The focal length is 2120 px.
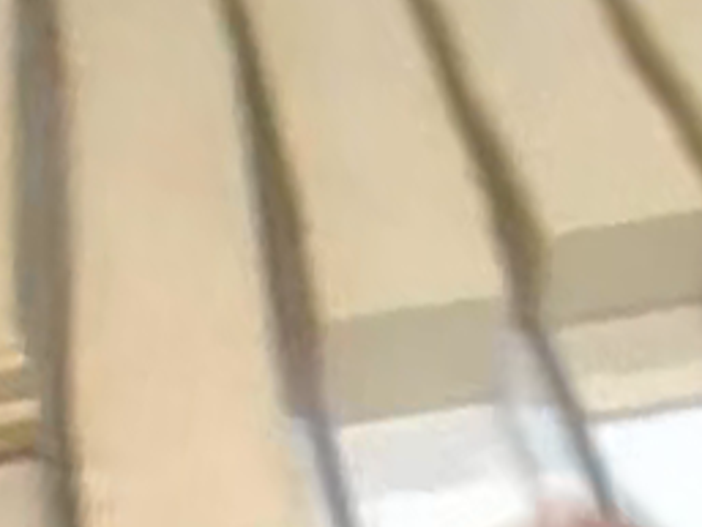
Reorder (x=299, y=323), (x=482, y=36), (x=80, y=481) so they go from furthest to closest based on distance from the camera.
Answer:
1. (x=482, y=36)
2. (x=299, y=323)
3. (x=80, y=481)

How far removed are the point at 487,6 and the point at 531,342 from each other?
241 millimetres

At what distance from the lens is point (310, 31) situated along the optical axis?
1083mm

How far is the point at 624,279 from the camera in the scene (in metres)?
0.920

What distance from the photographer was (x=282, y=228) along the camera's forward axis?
3.003 feet

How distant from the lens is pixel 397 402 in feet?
2.858

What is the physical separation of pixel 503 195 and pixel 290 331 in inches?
4.54

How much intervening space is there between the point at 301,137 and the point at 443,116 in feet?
0.393

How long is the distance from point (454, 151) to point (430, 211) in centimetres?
3.0

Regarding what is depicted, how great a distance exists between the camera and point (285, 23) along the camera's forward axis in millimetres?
1104

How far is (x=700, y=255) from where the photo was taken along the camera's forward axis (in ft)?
3.008

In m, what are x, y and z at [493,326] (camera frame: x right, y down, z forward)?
(0.056, 0.025, 0.844)

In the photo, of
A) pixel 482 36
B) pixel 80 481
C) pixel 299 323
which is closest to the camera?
pixel 80 481

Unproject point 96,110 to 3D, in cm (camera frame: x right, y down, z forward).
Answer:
(-12.7, -7.6, 106.2)

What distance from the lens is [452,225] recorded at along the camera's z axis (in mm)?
946

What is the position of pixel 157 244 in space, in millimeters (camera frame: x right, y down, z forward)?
(-90, -9, 991)

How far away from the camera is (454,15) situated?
107.4 centimetres

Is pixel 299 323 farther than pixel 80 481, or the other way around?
pixel 299 323

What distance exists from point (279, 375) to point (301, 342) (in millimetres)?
17

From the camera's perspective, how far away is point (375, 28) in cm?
106.4

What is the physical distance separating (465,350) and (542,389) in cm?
4.0
